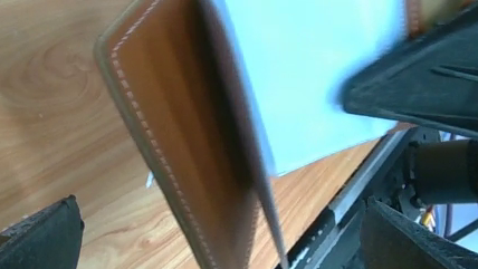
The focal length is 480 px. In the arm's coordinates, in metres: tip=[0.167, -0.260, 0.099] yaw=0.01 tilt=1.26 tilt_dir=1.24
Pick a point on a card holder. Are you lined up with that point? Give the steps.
Card holder: pixel (184, 116)
Spot straight below the gripper: (208, 211)
Offset right in the picture ~ -0.016 m
Offset up in the picture ~ 0.027 m
Picture right, in the arm's axes = (cos(yaw), sin(yaw)) = (cos(0.01), sin(0.01)) = (1.000, 0.010)
Picture up, in the arm's axes = (-sin(yaw), cos(yaw)) = (-0.010, 1.000)
Move = offset right * picture right + offset up * picture up = -0.016 * (1.000, 0.010) + 0.027 * (-0.010, 1.000) = (-0.016, 0.027) m
New position = tip + move = (0.167, -0.260) + (-0.016, 0.027) = (0.151, -0.233) m
Length of the move = sqrt((-0.016)**2 + 0.027**2) = 0.031 m
Lined up (within 0.02 m)? 0.031 >= 0.02, so no
